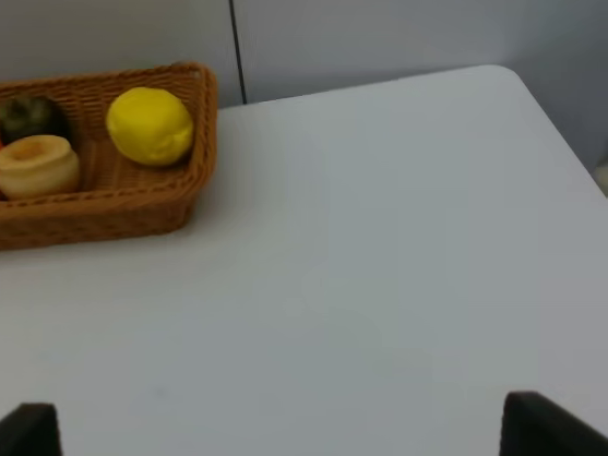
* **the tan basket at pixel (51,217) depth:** 20 inches.
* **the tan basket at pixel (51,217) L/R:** Left.
